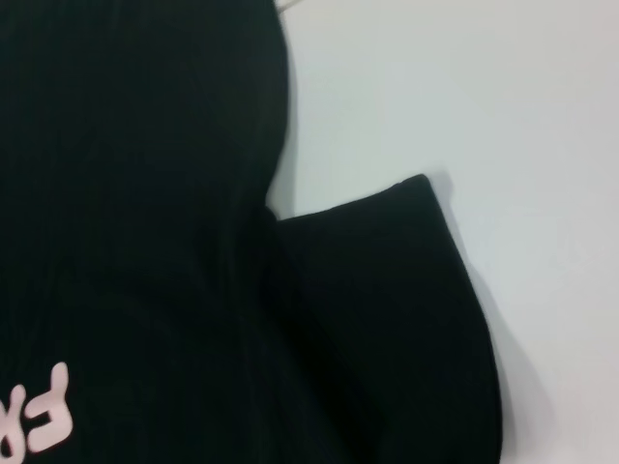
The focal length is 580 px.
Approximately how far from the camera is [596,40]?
0.880 ft

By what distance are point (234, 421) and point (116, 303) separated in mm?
112

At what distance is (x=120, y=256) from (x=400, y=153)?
0.183 meters

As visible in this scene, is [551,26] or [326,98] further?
[326,98]

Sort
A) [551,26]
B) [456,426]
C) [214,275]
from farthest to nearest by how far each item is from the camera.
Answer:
[214,275] → [551,26] → [456,426]

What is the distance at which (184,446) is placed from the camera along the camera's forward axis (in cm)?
29.5

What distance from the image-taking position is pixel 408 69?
0.311 metres

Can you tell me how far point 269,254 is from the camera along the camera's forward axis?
1.013ft

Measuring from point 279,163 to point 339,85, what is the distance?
2.18 inches

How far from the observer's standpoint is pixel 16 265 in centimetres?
40.3

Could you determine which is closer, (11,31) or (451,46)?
(451,46)

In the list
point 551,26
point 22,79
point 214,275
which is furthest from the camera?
point 22,79

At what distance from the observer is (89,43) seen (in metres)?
0.452

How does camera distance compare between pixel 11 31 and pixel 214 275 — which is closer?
pixel 214 275

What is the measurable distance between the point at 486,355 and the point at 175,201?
0.668 feet

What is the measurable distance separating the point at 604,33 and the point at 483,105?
0.196 ft

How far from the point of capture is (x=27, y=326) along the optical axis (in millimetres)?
377

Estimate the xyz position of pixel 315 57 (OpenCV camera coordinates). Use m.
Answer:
(0.000, -0.103, 0.344)

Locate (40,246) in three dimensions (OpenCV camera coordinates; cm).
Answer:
(-18.5, 0.9, 39.9)

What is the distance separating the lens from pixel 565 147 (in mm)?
258

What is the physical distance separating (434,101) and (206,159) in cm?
14.1

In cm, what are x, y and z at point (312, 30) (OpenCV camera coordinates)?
(-0.1, -12.1, 35.2)

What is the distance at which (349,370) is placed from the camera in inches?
10.64
